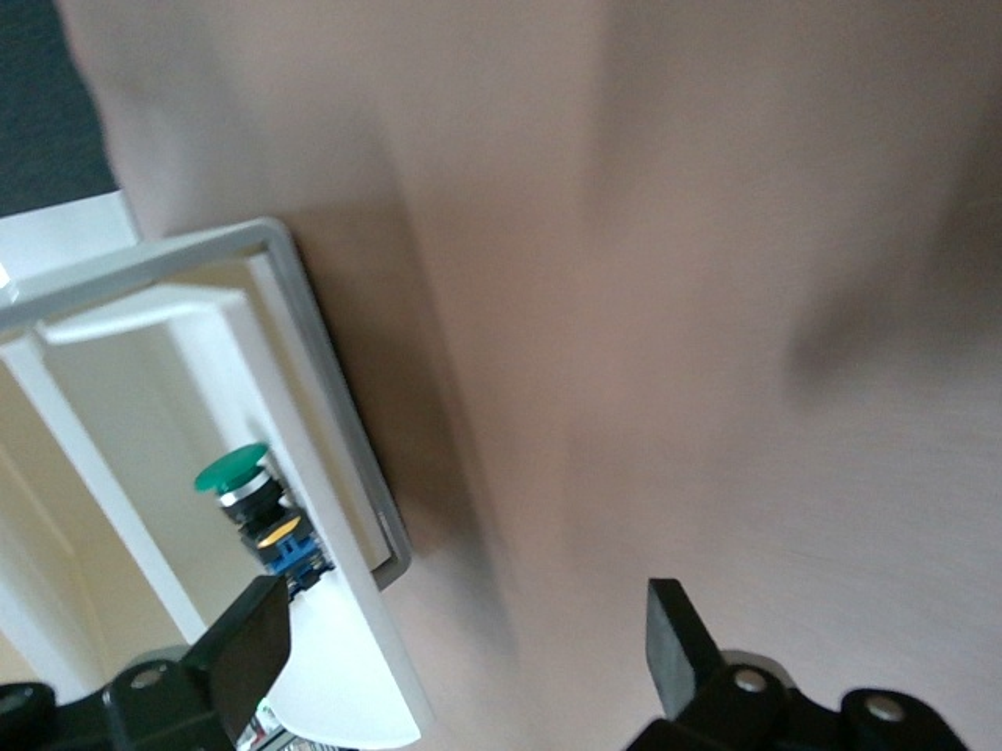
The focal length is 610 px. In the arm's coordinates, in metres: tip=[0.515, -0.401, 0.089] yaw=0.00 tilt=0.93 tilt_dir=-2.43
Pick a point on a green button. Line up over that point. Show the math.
Green button: at (230, 470)
Where the gripper would land: (666, 440)
Error right in the picture ~ -0.234 m
Error up in the picture ~ -0.113 m
Picture right, in the arm's axes = (cos(yaw), sin(yaw)) = (cos(0.00), sin(0.00)) = (1.000, 0.000)
Picture up, in the arm's axes = (-sin(yaw), cos(yaw)) = (0.000, 1.000)
Move = error right * picture right + error up * picture up = -0.234 * (1.000, 0.000) + (-0.113) * (0.000, 1.000) = (-0.234, -0.113) m
Target = tip + move = (0.515, -0.401) + (-0.234, -0.113) = (0.281, -0.514) m
Length of the move = sqrt((-0.234)**2 + (-0.113)**2) = 0.260 m
Already lined up (within 0.02 m)? 0.260 >= 0.02, so no
